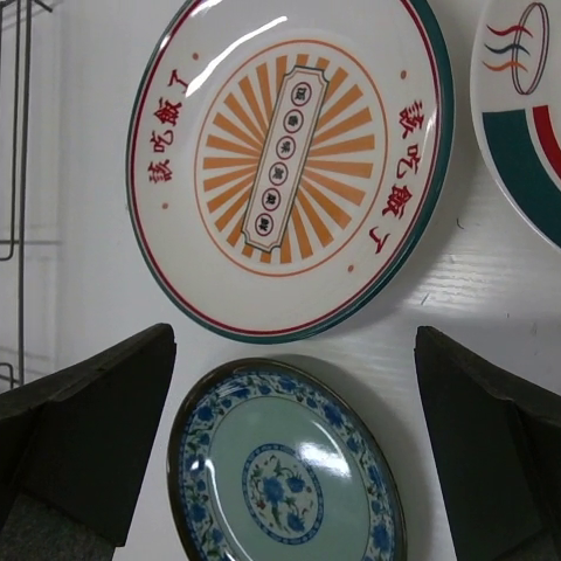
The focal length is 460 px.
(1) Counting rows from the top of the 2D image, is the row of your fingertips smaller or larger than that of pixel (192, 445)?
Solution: smaller
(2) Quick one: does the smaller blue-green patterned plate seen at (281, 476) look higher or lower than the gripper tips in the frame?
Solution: lower
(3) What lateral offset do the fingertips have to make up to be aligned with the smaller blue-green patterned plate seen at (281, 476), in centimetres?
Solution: left 1.0 centimetres
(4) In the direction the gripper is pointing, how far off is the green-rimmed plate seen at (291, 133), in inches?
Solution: 5.3 inches
